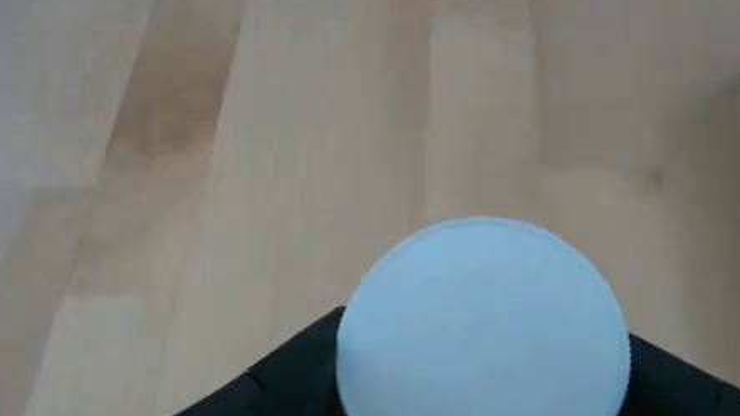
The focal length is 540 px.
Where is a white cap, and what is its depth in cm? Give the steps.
Location: (484, 354)
Edge pixels: (336, 365), (630, 365)
Size in the image = 630 − 336 = 294 px
Physical size ≈ 4.3 cm
Depth = focal length × physical size / size in the image = 540 × 4.3 / 294 = 7.9 cm
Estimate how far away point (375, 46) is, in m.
0.25
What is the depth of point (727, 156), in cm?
21.7
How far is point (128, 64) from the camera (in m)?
0.26
